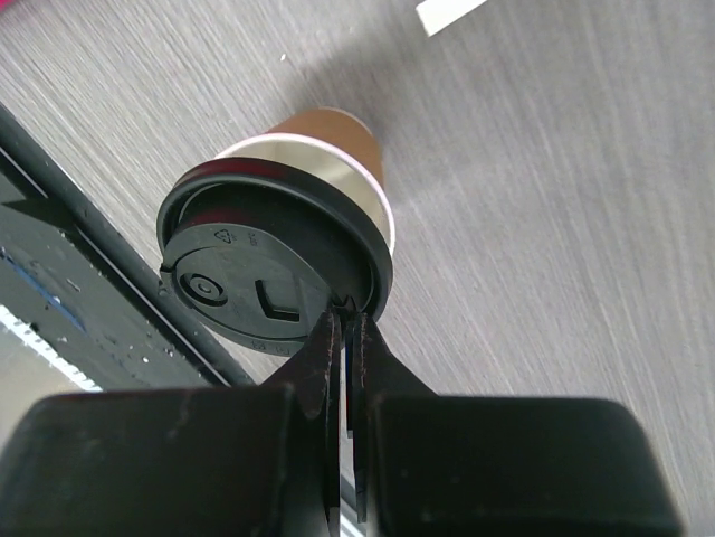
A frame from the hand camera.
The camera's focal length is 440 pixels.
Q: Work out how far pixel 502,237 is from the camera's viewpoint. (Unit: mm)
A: Roughly 282 millimetres.
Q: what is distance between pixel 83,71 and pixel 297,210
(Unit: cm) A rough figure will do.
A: Close to 20 centimetres.
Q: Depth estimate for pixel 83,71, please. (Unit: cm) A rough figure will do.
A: 25 centimetres.
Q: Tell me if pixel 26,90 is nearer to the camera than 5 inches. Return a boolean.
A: False
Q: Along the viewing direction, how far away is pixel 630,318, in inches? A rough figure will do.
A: It's 12 inches away.
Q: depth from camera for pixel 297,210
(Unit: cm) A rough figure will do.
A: It's about 14 centimetres away.
